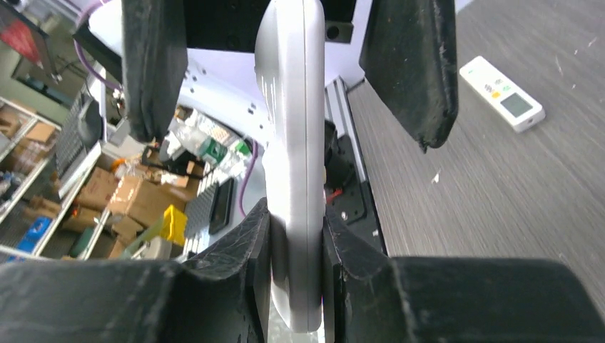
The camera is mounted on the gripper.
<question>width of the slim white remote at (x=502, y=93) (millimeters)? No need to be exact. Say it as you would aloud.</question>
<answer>Forty-one millimetres</answer>
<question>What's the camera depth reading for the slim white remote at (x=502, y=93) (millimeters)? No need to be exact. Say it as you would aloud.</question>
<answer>Four hundred five millimetres</answer>
